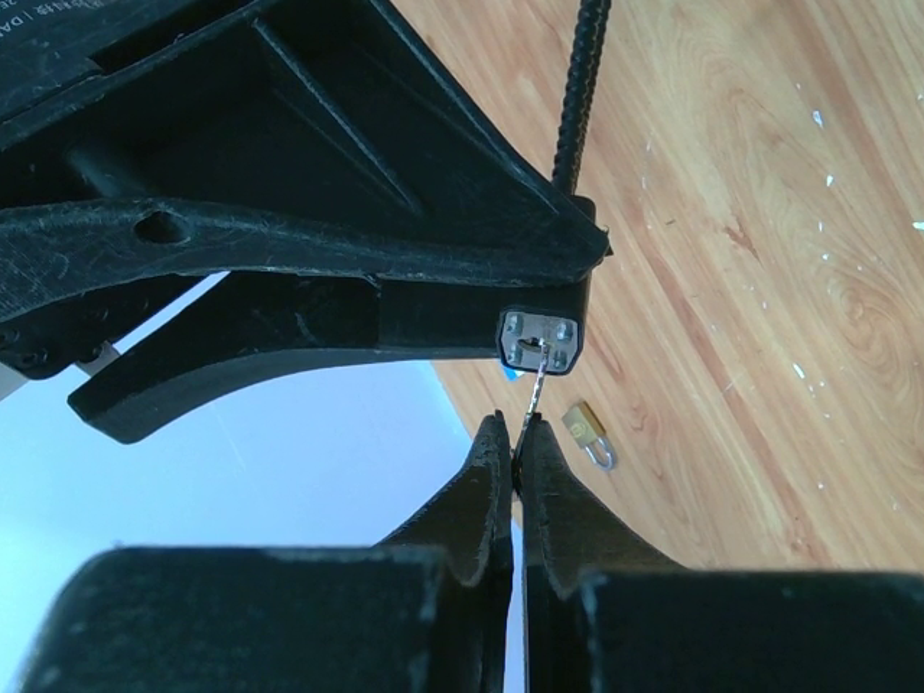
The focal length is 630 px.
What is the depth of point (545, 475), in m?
0.10
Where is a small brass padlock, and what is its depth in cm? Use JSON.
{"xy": [581, 422], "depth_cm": 50.5}
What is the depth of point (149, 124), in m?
0.11
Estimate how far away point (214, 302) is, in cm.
15.8
